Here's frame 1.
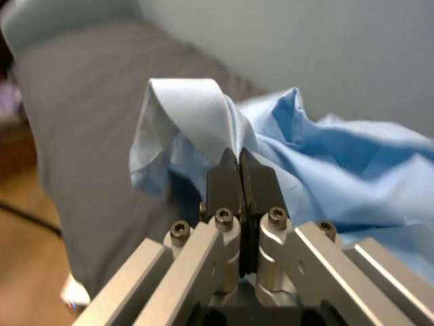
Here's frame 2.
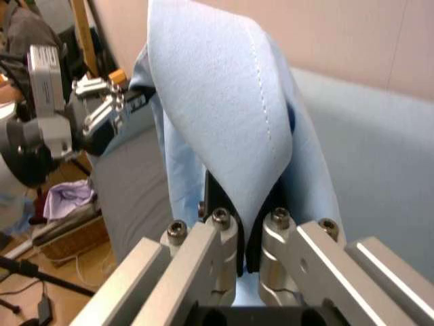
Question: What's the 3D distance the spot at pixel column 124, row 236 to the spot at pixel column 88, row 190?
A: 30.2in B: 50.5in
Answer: A

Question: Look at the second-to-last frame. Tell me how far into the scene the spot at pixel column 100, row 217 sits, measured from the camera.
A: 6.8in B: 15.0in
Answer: B

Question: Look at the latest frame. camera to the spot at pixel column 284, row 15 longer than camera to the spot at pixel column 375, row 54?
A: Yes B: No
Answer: A

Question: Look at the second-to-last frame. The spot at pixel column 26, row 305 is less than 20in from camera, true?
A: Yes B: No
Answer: B

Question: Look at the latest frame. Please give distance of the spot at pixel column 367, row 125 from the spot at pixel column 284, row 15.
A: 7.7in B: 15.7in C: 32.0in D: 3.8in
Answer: B

